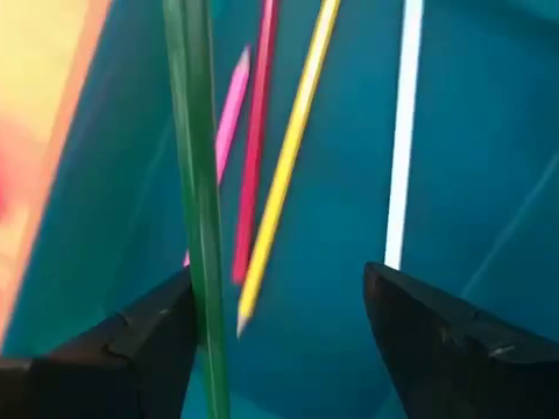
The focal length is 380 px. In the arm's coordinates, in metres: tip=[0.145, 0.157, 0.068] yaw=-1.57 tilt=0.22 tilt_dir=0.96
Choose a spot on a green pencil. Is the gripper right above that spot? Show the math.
Green pencil: at (203, 279)
Where the gripper would land: (298, 212)
Offset right in the image ≈ -0.017 m
Offset up in the image ≈ 0.007 m, ignoring height (the point only appears below the landing spot because of the viewpoint)
Image right, in the arm's axes = (cos(yaw), sin(yaw)) = (cos(-1.57), sin(-1.57)) = (0.001, -1.000)
Image up, in the arm's axes = (-sin(yaw), cos(yaw)) = (1.000, 0.001)
Move = offset right × image right + offset up × image up = -0.017 × (0.001, -1.000) + 0.007 × (1.000, 0.001) = (0.007, 0.017) m
Goal = tip + move = (0.145, 0.157) + (0.007, 0.017) = (0.152, 0.174) m
Length of the move = √(0.007² + 0.017²) = 0.018 m
Lined up (within 0.02 m)? 0.018 < 0.02, so yes
